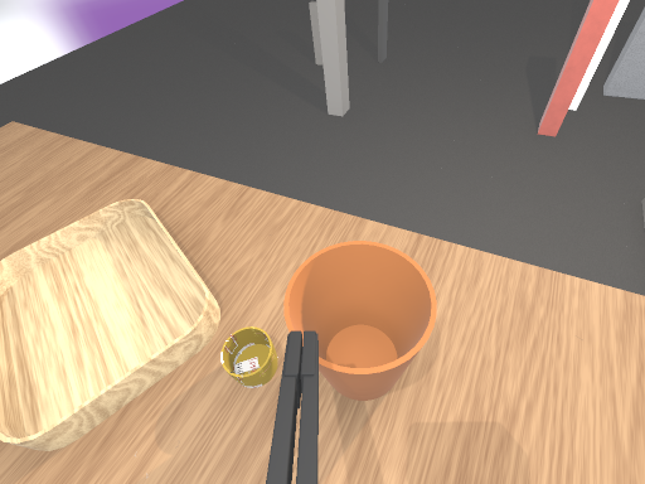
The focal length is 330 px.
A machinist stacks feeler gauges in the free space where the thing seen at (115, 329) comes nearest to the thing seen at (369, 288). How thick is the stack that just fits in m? About 0.094 m
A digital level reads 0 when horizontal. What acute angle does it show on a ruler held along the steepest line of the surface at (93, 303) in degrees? About 0 degrees
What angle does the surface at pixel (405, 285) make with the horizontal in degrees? About 82 degrees
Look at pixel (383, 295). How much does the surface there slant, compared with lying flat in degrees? About 82 degrees
